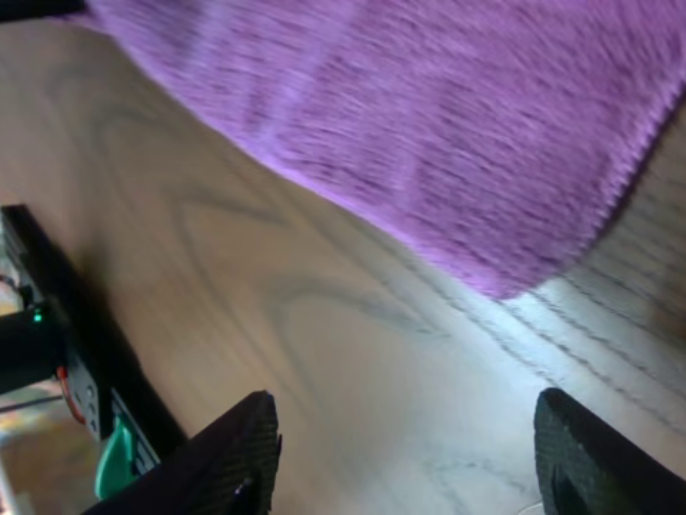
Input: Could you work out how far sideways the hand needs to shift to line up with the purple cloth at 463,115 in centimetres? Leave out the unit. Count right as positive.
Output: +1.7
Input: How far to go forward till I'm level with the purple cloth at 463,115 in centimetres? Leave out the unit.
Output: 5.6
